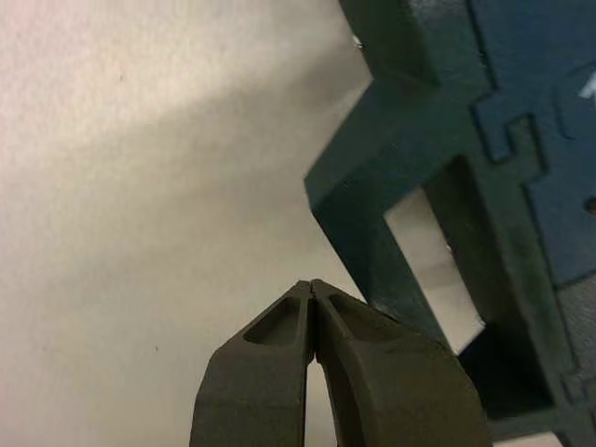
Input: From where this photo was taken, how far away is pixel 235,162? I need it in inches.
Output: It's roughly 7.1 in from the lens.
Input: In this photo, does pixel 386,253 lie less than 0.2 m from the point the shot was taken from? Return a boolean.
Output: True
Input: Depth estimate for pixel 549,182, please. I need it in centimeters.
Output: 10.1 cm.
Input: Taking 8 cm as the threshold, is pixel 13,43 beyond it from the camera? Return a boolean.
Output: True
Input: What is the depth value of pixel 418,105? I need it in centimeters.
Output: Somewhere near 9.0 cm.
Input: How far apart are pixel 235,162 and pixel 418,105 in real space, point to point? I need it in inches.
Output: ~4.2 in
